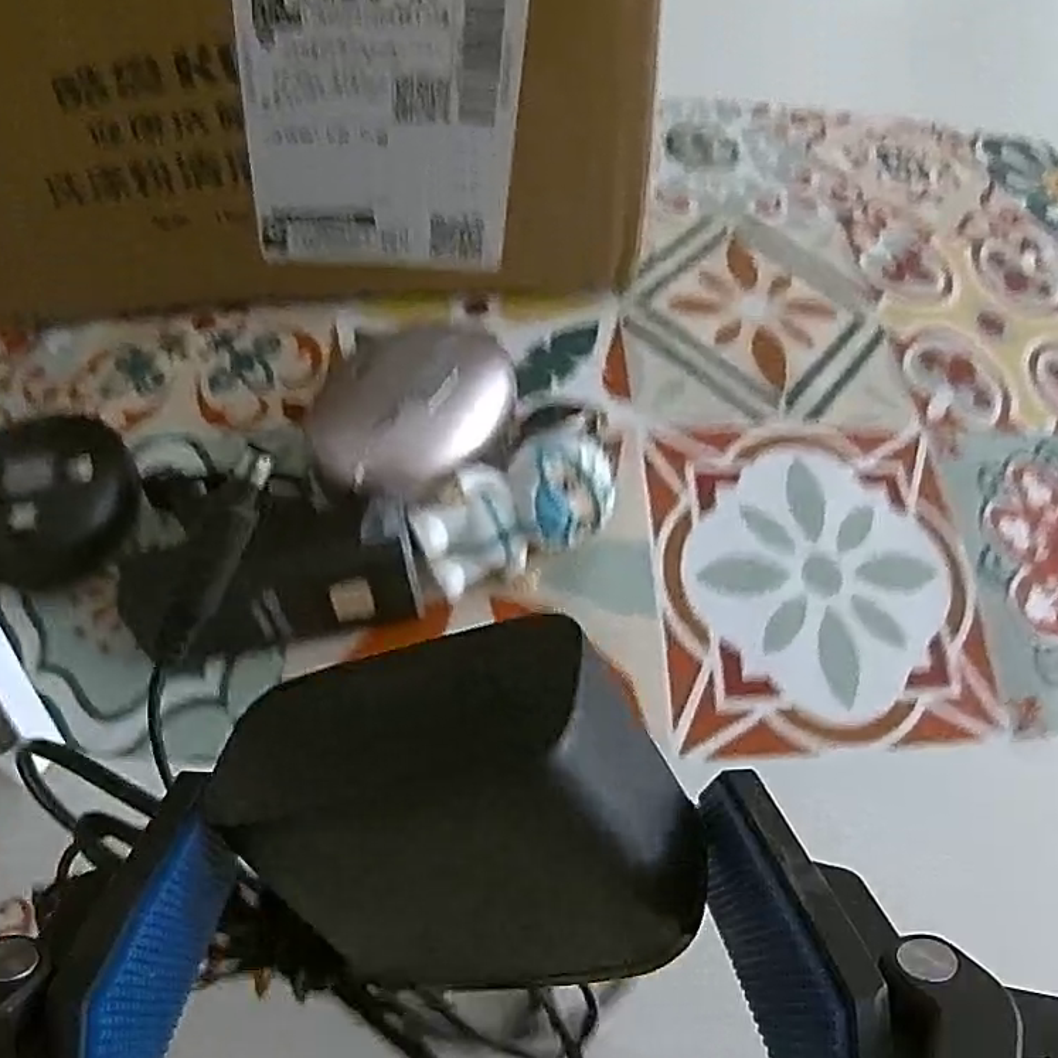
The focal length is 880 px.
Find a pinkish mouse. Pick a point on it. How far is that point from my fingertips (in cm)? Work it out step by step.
Where the fingertips would meet: pixel (471, 801), depth ≈ 12.9 cm
Pinkish mouse: pixel (411, 408), depth ≈ 21.7 cm
Ahead = object depth − fingertip depth = 21.7 − 12.9 = 8.8 cm
Right of the fingertips ≈ -1.4 cm
Down from the fingertips ≈ -7.5 cm
Distance = √(ahead² + right² + down²) = √(8.8² + (-1.4)² + (-7.5)²) = 11.6 cm
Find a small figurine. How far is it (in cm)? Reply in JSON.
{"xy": [524, 507], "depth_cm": 20.7}
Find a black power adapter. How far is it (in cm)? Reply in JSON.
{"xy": [468, 805], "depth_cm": 9.2}
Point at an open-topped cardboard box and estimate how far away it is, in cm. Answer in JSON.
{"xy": [283, 54], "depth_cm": 19.8}
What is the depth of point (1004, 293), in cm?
27.2
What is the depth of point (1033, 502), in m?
0.224
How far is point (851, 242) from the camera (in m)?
0.287
